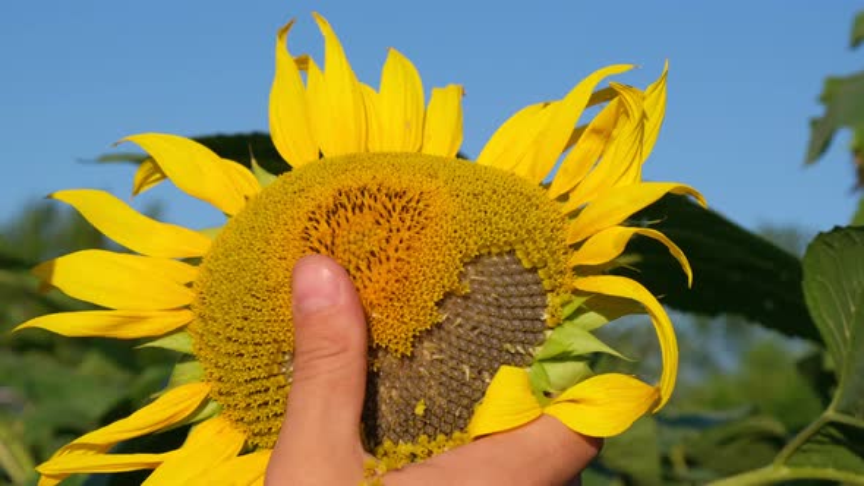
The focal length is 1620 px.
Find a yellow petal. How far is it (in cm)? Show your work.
Location: (112, 322)
Endpoints: (15, 328), (194, 318)
Size in pixels = sqrt((194 - 15)^2 + (328 - 318)^2) = 179 px
Physical size: about 5.2 cm
Depth = focal length * physical size / size in pixels = 1620 * 5.2 / 179 = 47.1 cm
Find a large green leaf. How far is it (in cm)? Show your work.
Location: (719, 268)
Endpoints: (633, 221), (817, 334)
Size in pixels = sqrt((817 - 633)^2 + (334 - 221)^2) = 216 px
Physical size: about 7.4 cm
Depth = focal length * physical size / size in pixels = 1620 * 7.4 / 216 = 55.5 cm
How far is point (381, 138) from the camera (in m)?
0.492
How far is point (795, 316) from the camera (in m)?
0.581
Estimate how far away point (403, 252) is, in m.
0.434
